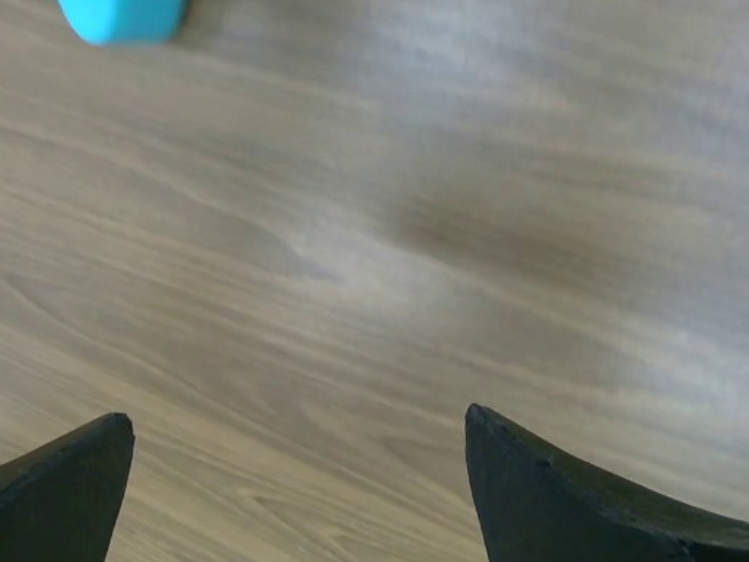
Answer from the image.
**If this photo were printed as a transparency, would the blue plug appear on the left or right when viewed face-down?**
right

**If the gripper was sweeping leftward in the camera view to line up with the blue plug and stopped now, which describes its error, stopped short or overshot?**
stopped short

